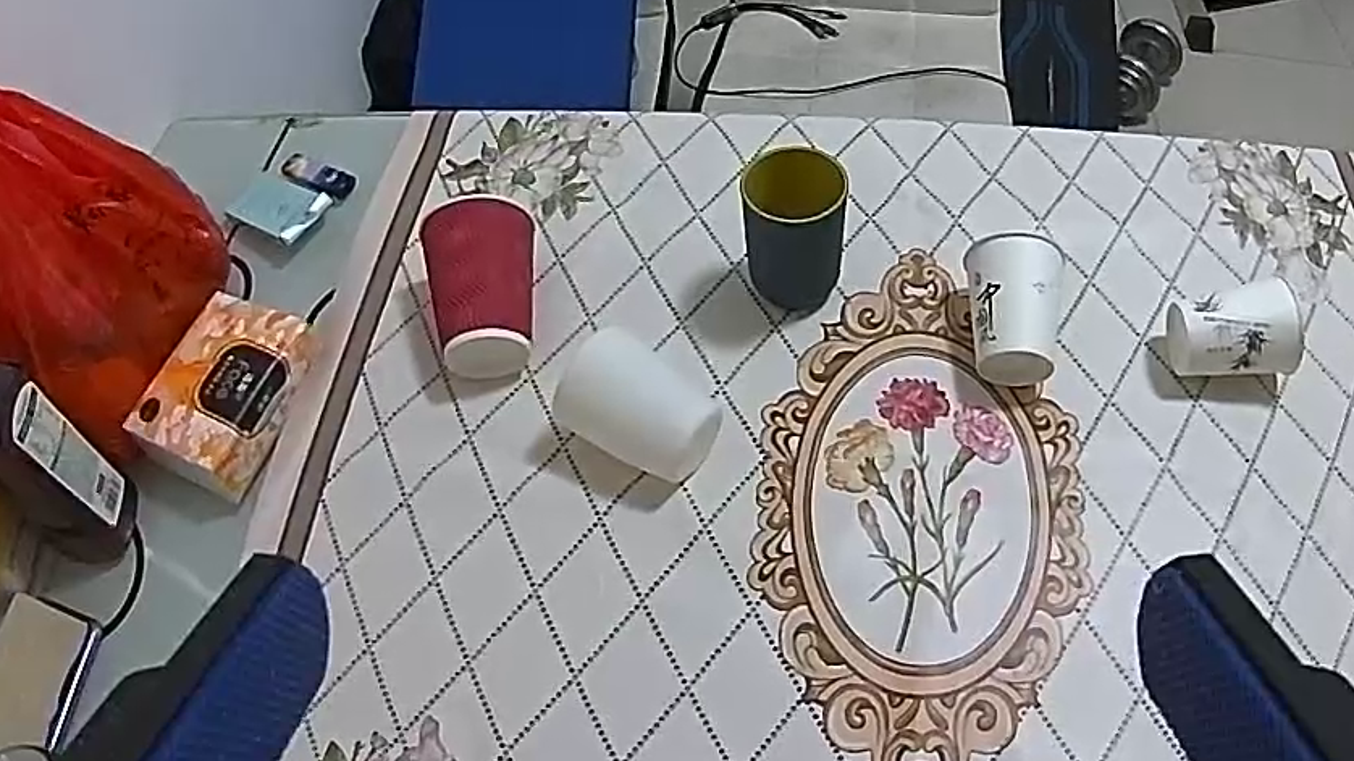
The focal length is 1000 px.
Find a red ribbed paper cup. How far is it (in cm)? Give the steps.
Position in the image: (479, 291)
Opposite edges: (476, 196), (476, 385)
Apparent span = 385 - 196 = 189 px
Physical span ≈ 13.4 cm
Depth = focal length · physical span / apparent span = 1000 · 13.4 / 189 = 70.9 cm
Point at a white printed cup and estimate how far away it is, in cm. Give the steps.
Position in the image: (1012, 307)
Opposite edges: (1013, 233), (1013, 386)
Apparent span = 386 - 233 = 153 px
Physical span ≈ 10.5 cm
Depth = focal length · physical span / apparent span = 1000 · 10.5 / 153 = 68.6 cm
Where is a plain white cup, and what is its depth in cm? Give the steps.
Position in the image: (635, 404)
Opposite edges: (557, 363), (710, 447)
Apparent span = √((710 - 557)² + (447 - 363)²) = 175 px
Physical span ≈ 10.9 cm
Depth = focal length · physical span / apparent span = 1000 · 10.9 / 175 = 62.3 cm
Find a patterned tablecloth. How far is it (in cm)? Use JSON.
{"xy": [656, 676], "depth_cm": 55.7}
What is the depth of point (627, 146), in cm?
84.1
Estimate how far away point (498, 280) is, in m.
0.67
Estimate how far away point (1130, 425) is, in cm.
64.3
